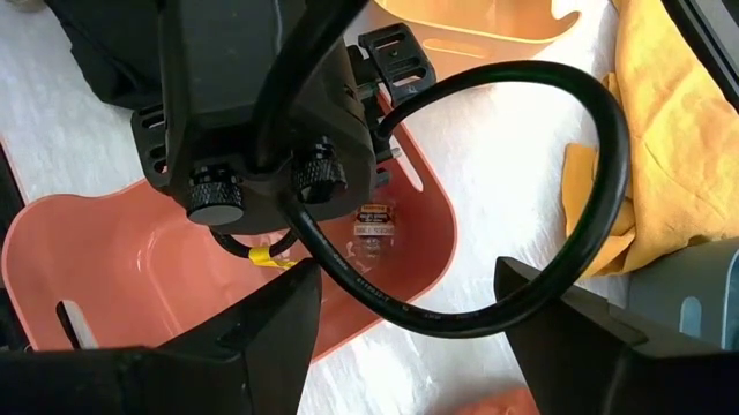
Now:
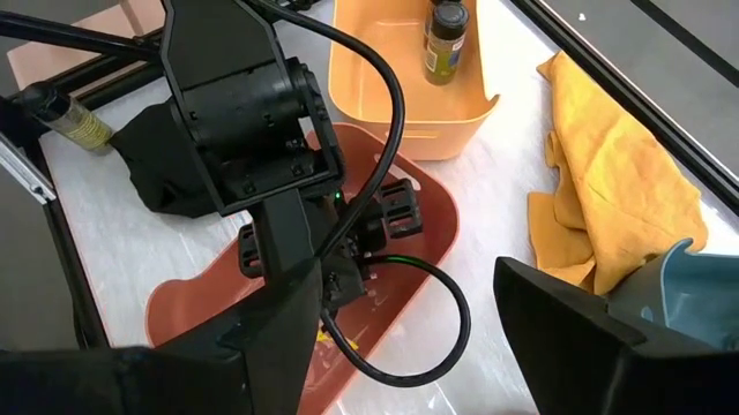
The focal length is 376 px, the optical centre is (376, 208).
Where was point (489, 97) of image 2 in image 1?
[557, 14]
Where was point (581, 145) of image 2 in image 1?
[644, 96]
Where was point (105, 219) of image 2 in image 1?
[38, 102]
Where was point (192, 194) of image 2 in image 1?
[157, 85]
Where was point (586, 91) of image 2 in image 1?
[659, 27]
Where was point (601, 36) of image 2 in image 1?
out of view
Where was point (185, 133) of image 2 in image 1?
moved
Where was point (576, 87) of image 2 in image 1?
[650, 19]
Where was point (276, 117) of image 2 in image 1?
moved
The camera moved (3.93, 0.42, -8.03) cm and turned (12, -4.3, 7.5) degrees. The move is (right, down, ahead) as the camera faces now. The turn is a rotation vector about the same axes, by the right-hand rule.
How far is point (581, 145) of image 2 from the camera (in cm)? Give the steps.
Same point in image 1: (644, 96)
Lens distortion: small
With the camera's turn undone = (644, 96) rotated by (-12, 4.3, -7.5) degrees = (662, 138)
Parallax in x = 662 - 581 = 81 px
Pixels from centre = 662 - 376 = 286 px
Depth = (focal length · move right - pixels from centre · move ahead) / parallax = (376 · 3.93 - 286 · (-8.03)) / 81 = (1477.68 - (-2296.58)) / 81 = 3774.26 / 81 = 46.6 cm
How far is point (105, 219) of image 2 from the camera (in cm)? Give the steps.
Same point in image 1: (38, 102)
Lens distortion: small
With the camera's turn undone = (38, 102) rotated by (-12, 4.3, -7.5) degrees = (88, 226)
Parallax in x = 88 - 105 = -17 px
Pixels from centre = 88 - 376 = -288 px
Depth = (focal length · move right - pixels from centre · move ahead) / parallax = (376 · 3.93 - (-288) · (-8.03)) / (-17) = (1477.68 - 2312.64) / (-17) = -834.96 / (-17) = 49.1 cm
